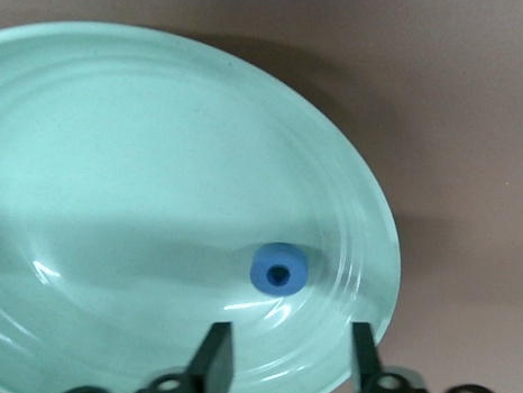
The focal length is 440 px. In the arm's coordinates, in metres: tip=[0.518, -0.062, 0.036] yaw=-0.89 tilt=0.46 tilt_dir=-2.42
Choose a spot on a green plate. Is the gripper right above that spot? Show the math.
Green plate: pixel (130, 160)
Going straight down, the gripper lands at: (292, 288)
Offset right in the image ≈ -0.058 m
Offset up in the image ≈ 0.061 m
Image right, in the arm's axes = (cos(yaw), sin(yaw)) = (cos(-0.89), sin(-0.89)) = (0.629, -0.777)
Image up, in the arm's axes = (-sin(yaw), cos(yaw)) = (0.777, 0.629)
Move = offset right × image right + offset up × image up = -0.058 × (0.629, -0.777) + 0.061 × (0.777, 0.629) = (0.011, 0.083) m
Goal = tip + move = (0.518, -0.062) + (0.011, 0.083) = (0.529, 0.021) m
Distance to move = √(0.011² + 0.083²) = 0.084 m
Lined up (within 0.02 m)? 0.084 ≥ 0.02, so no
